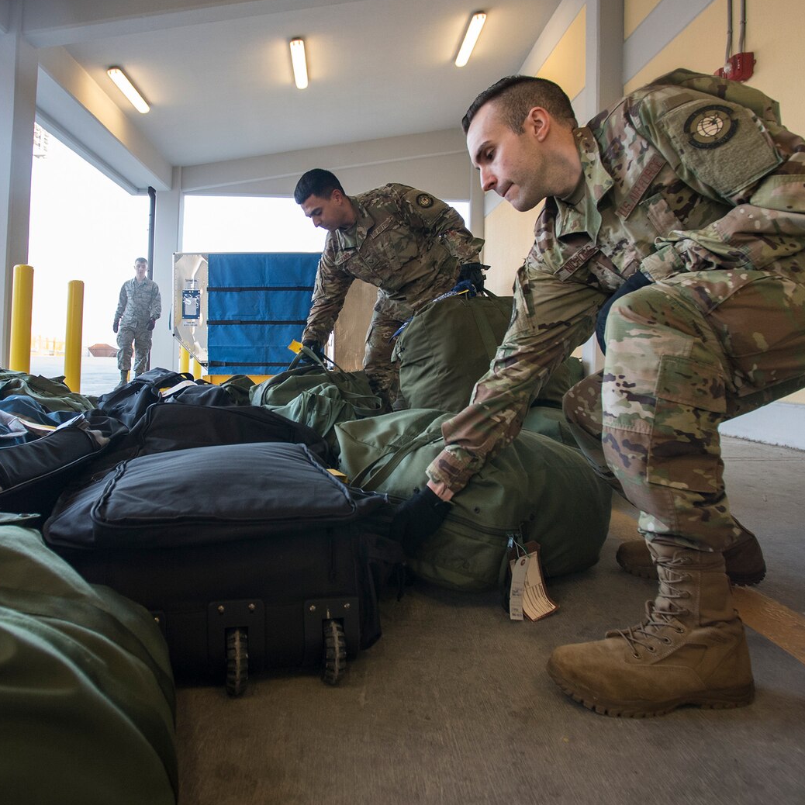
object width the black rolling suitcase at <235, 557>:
33 centimetres
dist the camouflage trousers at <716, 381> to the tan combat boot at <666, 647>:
37 centimetres
